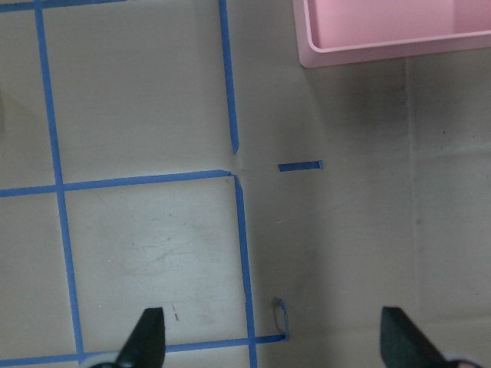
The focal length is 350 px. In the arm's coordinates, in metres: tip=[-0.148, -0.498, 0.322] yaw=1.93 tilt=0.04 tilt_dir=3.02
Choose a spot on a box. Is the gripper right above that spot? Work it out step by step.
Box: pixel (383, 53)
Spot straight below the gripper: (252, 210)
Error right in the image ≈ 0.156 m
Error up in the image ≈ 0.194 m
Image right, in the arm's axes = (cos(yaw), sin(yaw)) = (cos(1.93), sin(1.93)) = (-0.352, 0.936)
Image up, in the arm's axes = (-sin(yaw), cos(yaw)) = (-0.936, -0.352)
Move = error right × image right + error up × image up = 0.156 × (-0.352, 0.936) + 0.194 × (-0.936, -0.352) = (-0.236, 0.078) m
Goal = tip + move = (-0.148, -0.498) + (-0.236, 0.078) = (-0.384, -0.420) m
Distance to move = √((-0.236)² + 0.078²) = 0.249 m
Lined up (within 0.02 m)? 0.249 ≥ 0.02, so no
